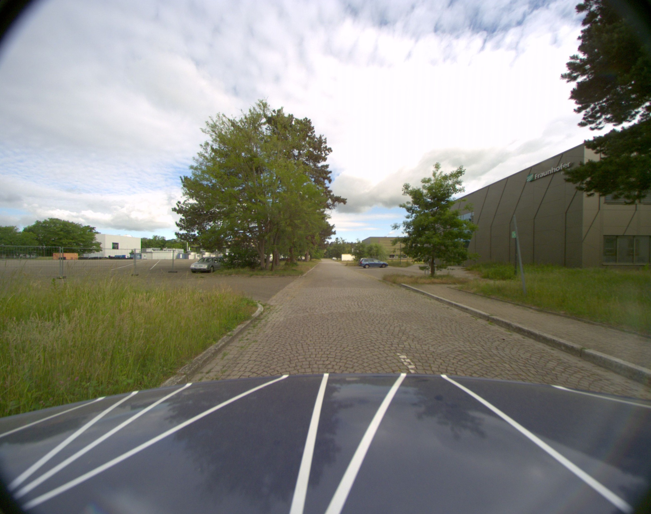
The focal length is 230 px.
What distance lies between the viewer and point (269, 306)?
8.19 meters

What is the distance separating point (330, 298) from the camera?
362 inches

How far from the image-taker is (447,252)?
14524mm

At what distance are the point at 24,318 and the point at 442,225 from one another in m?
16.1

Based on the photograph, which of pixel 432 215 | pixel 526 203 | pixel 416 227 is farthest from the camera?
pixel 526 203

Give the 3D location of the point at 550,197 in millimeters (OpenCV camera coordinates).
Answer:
(19172, -5290, 19598)

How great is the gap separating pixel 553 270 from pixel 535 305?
45.6 feet

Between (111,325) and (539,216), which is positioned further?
(539,216)

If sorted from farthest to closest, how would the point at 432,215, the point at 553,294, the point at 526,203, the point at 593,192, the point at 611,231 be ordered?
1. the point at 526,203
2. the point at 611,231
3. the point at 432,215
4. the point at 593,192
5. the point at 553,294

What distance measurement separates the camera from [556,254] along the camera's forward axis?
19.1 metres

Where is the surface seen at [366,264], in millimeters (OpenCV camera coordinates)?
(6098, 715, 35563)

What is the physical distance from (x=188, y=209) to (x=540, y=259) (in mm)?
33948

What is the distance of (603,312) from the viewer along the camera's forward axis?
17.9 ft

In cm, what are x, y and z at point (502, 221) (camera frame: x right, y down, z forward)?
(1918, -419, 2500)

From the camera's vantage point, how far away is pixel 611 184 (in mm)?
8083

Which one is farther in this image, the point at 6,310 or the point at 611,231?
the point at 611,231

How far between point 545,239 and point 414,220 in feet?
49.0

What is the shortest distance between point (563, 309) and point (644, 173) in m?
5.38

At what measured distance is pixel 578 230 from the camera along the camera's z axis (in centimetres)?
1740

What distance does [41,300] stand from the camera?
3.57m

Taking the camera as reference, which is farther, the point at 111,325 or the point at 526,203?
the point at 526,203

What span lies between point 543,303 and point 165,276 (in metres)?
21.6

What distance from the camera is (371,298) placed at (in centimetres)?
923
